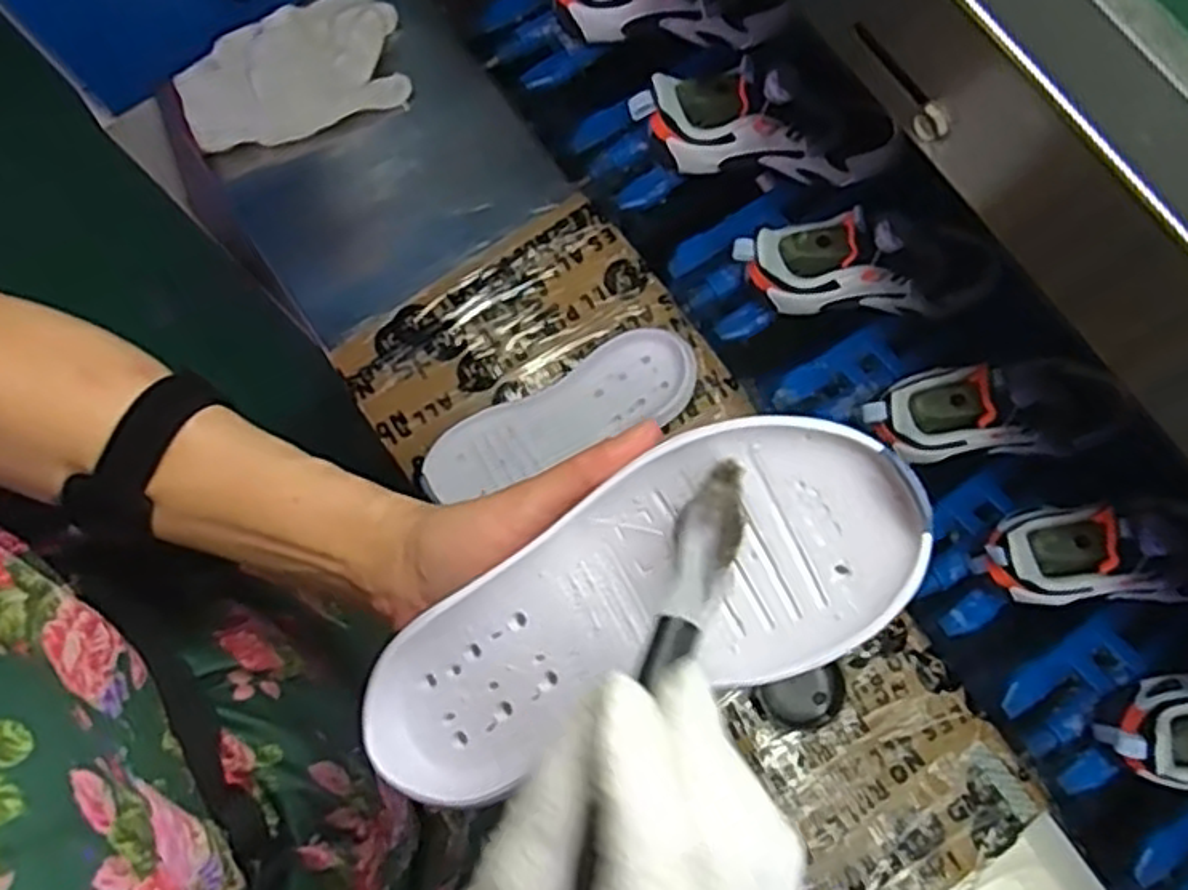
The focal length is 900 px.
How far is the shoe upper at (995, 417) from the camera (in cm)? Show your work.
Endpoints: (860, 417), (1129, 401)
Actual size ≈ 19.7 cm
Size in pixels = √((1129 - 860)² + (417 - 401)²) = 269 px
Distance = focal length × actual size / size in pixels = 900 × 19.7 / 269 = 65.9 cm
